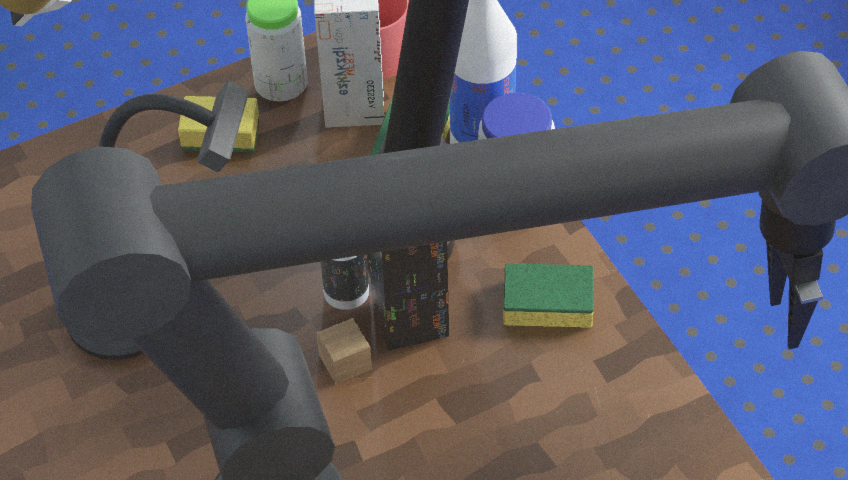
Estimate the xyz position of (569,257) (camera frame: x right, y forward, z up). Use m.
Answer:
(0.164, 2.153, -0.020)

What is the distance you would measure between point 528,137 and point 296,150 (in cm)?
67.0

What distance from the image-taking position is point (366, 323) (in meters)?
2.10

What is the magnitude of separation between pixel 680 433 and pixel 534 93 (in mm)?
1553

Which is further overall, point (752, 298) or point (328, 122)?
point (752, 298)

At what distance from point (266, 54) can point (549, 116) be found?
1.185 ft

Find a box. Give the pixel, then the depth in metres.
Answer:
[350, 62], 2.201 metres

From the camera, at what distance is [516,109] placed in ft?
6.95

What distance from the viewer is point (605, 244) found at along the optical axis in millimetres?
3254

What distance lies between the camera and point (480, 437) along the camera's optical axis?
6.575 feet

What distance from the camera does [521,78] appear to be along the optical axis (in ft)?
11.50

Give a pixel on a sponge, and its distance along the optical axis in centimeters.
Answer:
[548,295], 207.9 centimeters

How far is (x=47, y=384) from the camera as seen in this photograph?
6.757ft

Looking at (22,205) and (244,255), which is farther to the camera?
(22,205)

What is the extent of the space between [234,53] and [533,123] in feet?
5.08

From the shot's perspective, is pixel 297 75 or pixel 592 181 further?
pixel 297 75

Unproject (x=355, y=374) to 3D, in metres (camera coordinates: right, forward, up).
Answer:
(-0.074, 2.053, -0.145)

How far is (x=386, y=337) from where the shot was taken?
81.27 inches

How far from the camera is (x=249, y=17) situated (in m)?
2.22
